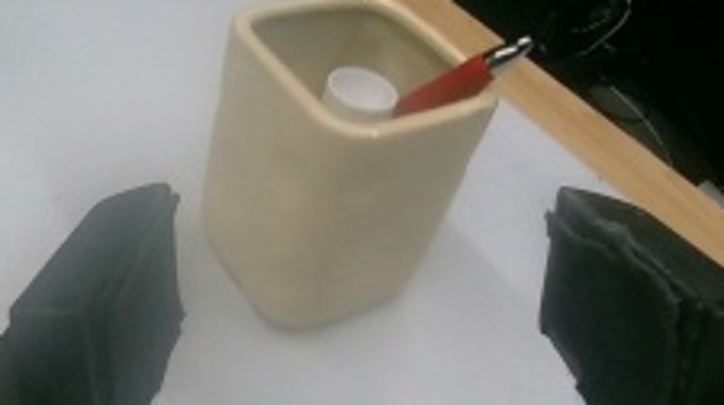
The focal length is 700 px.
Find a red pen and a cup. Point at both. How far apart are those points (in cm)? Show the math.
Red pen: at (455, 78), depth ≈ 24.8 cm
Cup: at (329, 171), depth ≈ 22.5 cm
Offset in the image plane ≈ 5.7 cm
Depth offset = 24.8 - 22.5 = 2.3 cm
Straight-line distance = sqrt(offset in the image plane^2 + depth offset^2) = sqrt(5.7^2 + 2.3^2) = 6.1 cm
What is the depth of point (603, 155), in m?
0.471
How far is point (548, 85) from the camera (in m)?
0.529
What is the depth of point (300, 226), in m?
0.243
